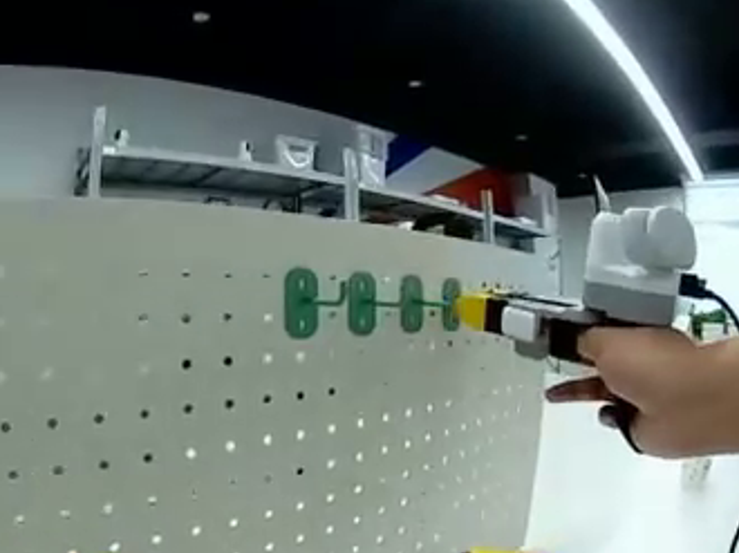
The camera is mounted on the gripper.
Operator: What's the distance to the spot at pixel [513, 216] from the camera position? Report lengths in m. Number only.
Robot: 4.943
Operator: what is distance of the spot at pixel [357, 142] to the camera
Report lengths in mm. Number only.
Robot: 3158
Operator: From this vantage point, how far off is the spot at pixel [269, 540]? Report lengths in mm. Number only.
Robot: 270
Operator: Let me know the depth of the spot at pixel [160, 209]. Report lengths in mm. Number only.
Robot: 236
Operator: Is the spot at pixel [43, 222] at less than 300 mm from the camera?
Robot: Yes
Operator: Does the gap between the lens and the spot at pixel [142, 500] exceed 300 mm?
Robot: No
